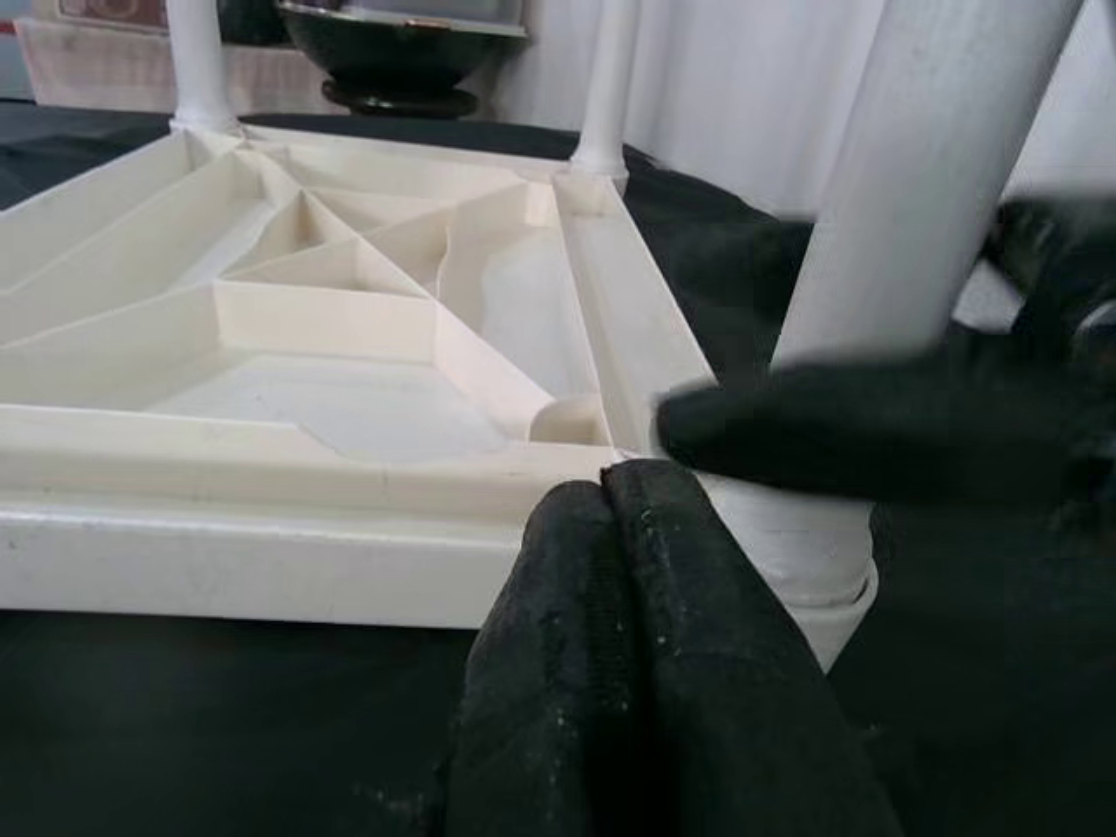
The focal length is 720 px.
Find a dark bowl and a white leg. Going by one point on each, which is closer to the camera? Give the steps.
Dark bowl: at (370, 56), depth ≈ 82.1 cm
White leg: at (196, 34), depth ≈ 43.5 cm
Depths: 43.5 < 82.1
Closer to the camera: white leg
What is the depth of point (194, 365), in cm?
26.1
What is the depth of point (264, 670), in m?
0.176
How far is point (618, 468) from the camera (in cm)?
8.7
